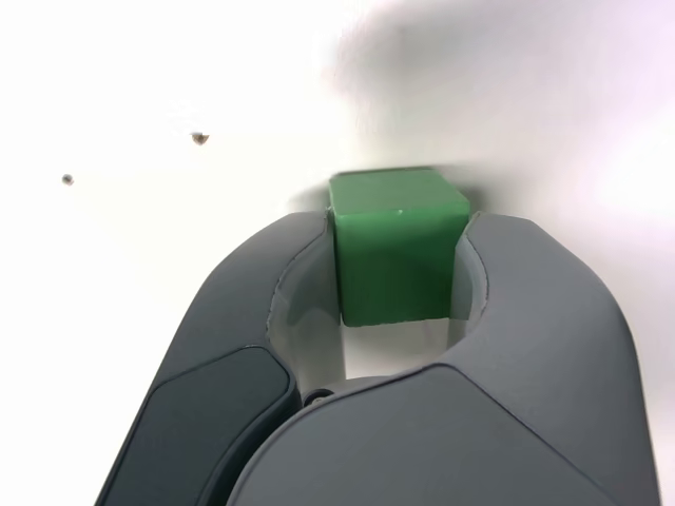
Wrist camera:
Along the camera's viewing axis, the green cube seen at 397,248 is 11 cm out.
The depth at the spot at 608,139 is 16 cm.
Measured from the camera, the spot at 87,51 is 14 cm away.
Seen from the camera, the spot at 161,44 lies at a depth of 14 cm.
